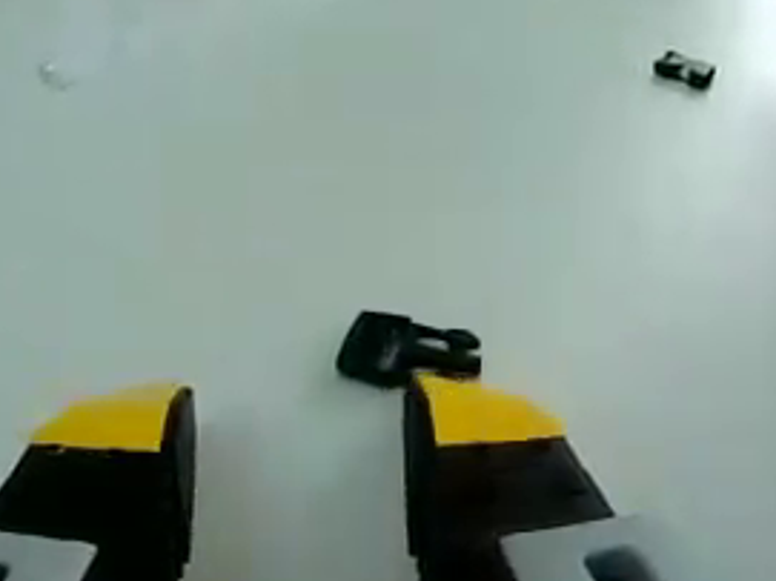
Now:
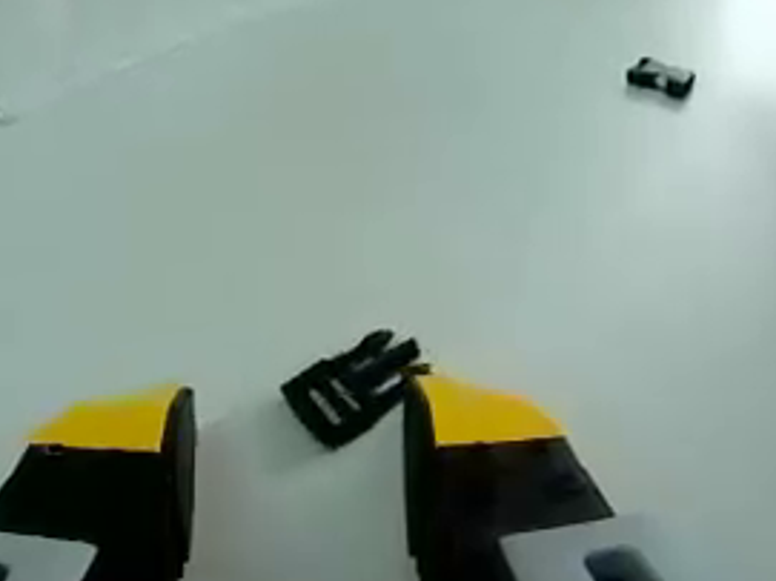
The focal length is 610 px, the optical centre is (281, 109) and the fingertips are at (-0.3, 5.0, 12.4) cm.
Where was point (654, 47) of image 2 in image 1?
[679, 44]
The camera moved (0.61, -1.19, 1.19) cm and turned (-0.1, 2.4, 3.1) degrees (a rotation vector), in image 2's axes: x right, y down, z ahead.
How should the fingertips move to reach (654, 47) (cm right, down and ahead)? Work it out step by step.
In image 1: (679, 44)
Lens distortion: too large to triangulate
Estimated depth ≈ 26.9 cm
Right of the camera ≈ 19.1 cm
Down from the camera ≈ -3.2 cm
From the fingertips = (right, down, depth) - fingertips = (19.1, -3.2, 26.9) - (-0.3, 5.0, 12.4) = (19.4, -8.2, 14.5) cm
Would the fingertips close on that exact spot? no
